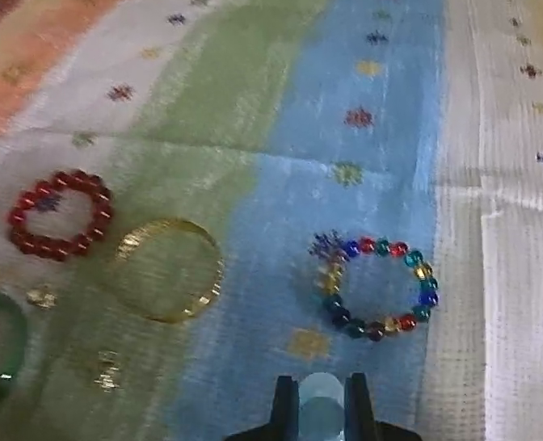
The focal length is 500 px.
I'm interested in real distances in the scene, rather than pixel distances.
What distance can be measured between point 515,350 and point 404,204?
111mm

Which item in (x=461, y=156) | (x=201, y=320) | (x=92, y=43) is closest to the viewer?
(x=201, y=320)

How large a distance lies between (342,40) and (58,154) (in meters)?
0.256

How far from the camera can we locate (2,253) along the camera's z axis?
11.29 inches

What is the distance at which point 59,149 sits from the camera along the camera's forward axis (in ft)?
1.127

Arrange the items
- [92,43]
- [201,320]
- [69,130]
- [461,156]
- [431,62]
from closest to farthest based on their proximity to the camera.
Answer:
[201,320] < [461,156] < [69,130] < [431,62] < [92,43]

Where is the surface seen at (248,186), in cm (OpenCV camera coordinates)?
(-1.4, -2.2, 31.0)

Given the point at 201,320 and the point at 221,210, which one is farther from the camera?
the point at 221,210

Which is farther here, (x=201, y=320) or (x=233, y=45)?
(x=233, y=45)

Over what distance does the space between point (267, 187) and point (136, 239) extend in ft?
0.284

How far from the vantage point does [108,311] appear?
26.0cm

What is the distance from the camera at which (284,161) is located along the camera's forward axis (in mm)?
323

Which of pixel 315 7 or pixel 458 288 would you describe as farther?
pixel 315 7

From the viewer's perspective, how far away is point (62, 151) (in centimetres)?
34.2

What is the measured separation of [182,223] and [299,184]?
0.076m

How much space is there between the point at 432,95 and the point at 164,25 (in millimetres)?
262

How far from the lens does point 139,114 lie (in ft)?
1.195

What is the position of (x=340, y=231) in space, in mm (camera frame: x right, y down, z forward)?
(40, 6, 285)

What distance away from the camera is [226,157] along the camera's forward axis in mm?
327

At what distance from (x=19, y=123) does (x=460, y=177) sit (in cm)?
34.2

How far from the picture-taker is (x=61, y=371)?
23.6 centimetres

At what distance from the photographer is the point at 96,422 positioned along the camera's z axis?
0.714 ft

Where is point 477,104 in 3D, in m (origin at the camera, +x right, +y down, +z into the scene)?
(0.158, -0.094, 0.359)
